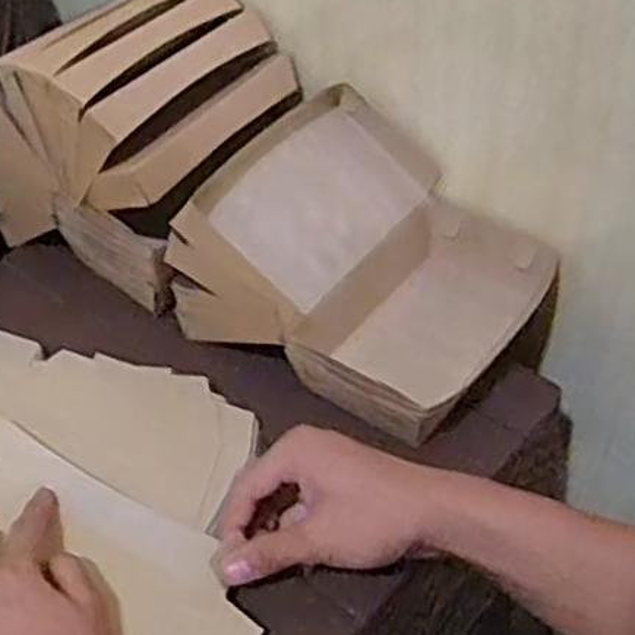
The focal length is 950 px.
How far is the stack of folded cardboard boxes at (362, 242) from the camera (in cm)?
68.4
